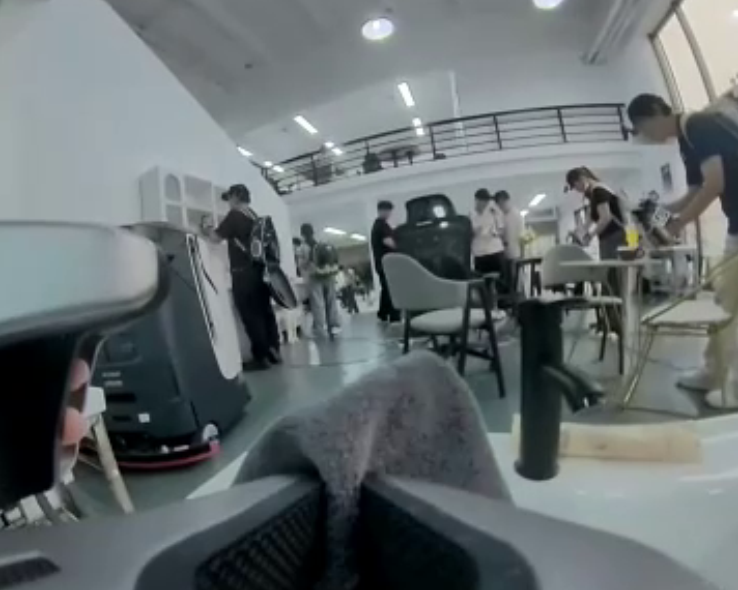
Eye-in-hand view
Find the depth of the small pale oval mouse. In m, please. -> There isn't a small pale oval mouse in this view.
depth of point column 600, row 413
In m, please. -> The camera sees point column 600, row 413 at a depth of 1.17 m.
Find the black faucet. Give the pixel, then the depth in m. -> column 535, row 390, 0.26 m
Which is closer to where the photo was taken from, point column 440, row 323 or point column 108, row 179? -> Of point column 440, row 323 and point column 108, row 179, the shallower in depth is point column 440, row 323.
